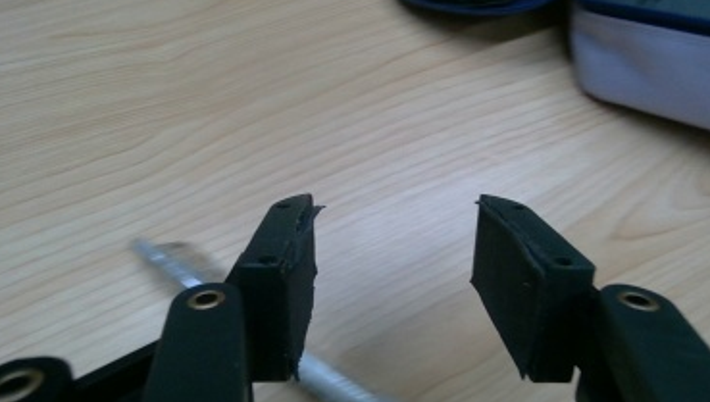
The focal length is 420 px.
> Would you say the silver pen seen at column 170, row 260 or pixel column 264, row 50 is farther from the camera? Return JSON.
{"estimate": "pixel column 264, row 50"}
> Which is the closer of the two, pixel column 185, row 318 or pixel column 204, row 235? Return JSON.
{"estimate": "pixel column 185, row 318"}
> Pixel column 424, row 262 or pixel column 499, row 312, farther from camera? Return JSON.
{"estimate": "pixel column 424, row 262"}
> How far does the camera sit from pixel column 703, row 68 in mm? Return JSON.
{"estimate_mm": 166}
